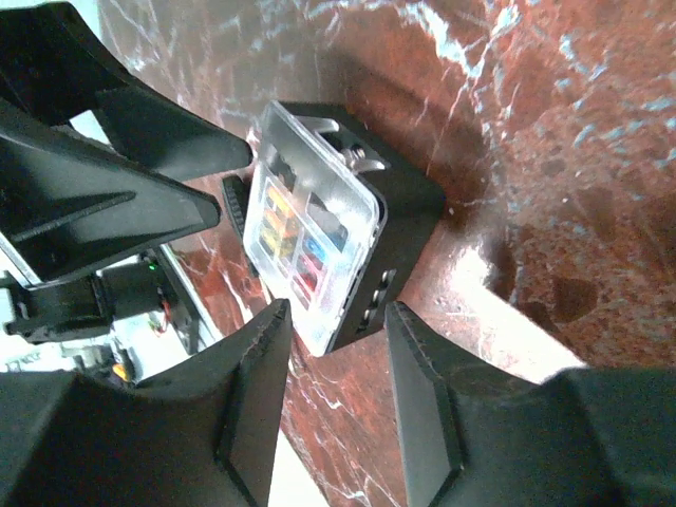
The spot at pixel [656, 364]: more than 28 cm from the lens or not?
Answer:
Nope
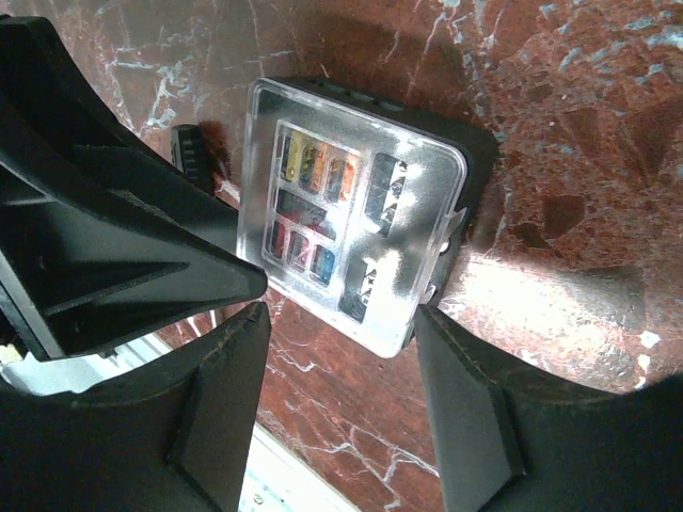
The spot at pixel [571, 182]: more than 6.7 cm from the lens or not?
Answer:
Yep
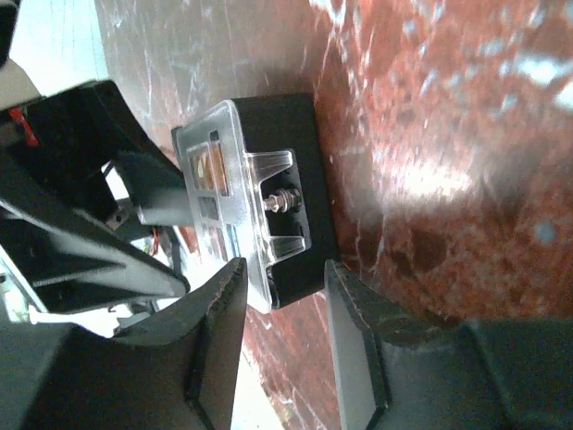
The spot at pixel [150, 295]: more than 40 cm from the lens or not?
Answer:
Nope
